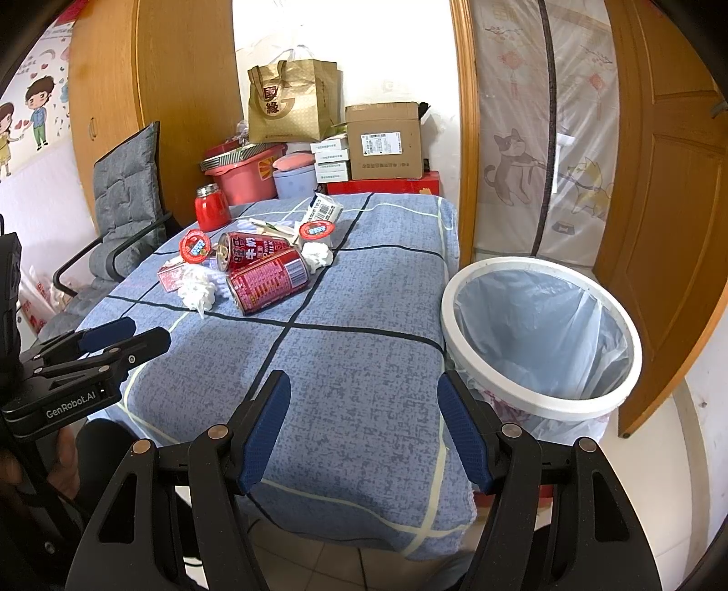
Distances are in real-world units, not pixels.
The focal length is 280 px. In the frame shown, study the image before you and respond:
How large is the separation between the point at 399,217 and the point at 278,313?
278 mm

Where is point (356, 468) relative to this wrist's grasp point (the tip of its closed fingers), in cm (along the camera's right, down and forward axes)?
(-0.5, 7.0, 3.2)

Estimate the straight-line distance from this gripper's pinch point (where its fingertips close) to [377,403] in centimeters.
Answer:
7.7

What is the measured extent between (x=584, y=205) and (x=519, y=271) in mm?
1225

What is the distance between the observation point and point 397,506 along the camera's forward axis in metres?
0.150

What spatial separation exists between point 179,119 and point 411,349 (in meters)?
1.102

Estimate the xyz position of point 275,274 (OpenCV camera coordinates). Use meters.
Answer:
(-0.091, -0.033, 0.287)

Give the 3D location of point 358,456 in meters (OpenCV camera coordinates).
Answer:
(-0.002, 0.100, 0.167)

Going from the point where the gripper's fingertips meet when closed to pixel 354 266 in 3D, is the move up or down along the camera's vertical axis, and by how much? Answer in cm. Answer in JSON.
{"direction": "up", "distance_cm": 8.6}

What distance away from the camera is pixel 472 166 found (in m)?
0.900

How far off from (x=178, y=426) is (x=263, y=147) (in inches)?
40.51

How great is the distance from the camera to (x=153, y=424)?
0.636ft

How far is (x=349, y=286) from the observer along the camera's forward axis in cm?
32.3

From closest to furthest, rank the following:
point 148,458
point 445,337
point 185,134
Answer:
point 148,458 < point 445,337 < point 185,134

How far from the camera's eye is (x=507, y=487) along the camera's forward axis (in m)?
0.051

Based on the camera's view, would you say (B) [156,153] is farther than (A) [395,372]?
Yes

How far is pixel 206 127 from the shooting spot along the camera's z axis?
824 millimetres

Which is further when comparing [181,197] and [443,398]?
[181,197]

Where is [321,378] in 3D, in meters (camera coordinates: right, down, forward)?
(-0.032, 0.058, 0.216)

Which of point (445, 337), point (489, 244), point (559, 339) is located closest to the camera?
point (445, 337)

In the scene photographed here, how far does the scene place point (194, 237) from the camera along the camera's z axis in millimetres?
330

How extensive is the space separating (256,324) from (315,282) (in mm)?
93

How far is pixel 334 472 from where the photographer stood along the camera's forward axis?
0.160 metres

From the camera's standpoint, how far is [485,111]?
0.939 m

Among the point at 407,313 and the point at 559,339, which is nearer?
the point at 407,313

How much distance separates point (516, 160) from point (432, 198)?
875mm

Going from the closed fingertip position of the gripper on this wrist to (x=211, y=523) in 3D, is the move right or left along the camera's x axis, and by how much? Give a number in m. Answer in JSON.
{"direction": "left", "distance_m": 0.033}
